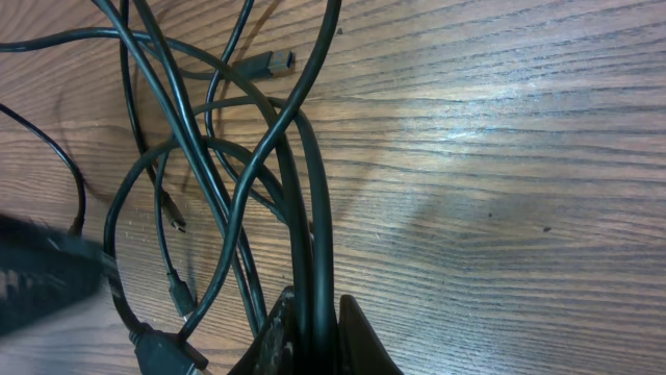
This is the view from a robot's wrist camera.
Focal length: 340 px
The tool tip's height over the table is 96 mm.
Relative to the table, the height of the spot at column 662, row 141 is 0 mm.
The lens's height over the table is 179 mm.
